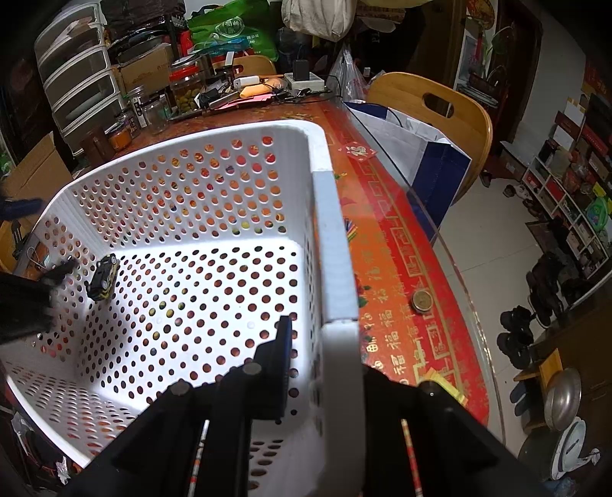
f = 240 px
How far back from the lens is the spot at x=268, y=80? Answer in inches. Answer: 20.0 inches.
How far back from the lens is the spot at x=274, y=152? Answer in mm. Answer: 165 millimetres.
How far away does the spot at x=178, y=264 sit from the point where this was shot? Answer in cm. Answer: 22.7 centimetres.
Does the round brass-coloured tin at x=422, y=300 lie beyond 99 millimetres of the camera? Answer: Yes.
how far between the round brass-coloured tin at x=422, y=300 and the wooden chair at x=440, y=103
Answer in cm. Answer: 60.4 centimetres.
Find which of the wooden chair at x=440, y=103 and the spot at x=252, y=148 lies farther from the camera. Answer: The wooden chair at x=440, y=103.
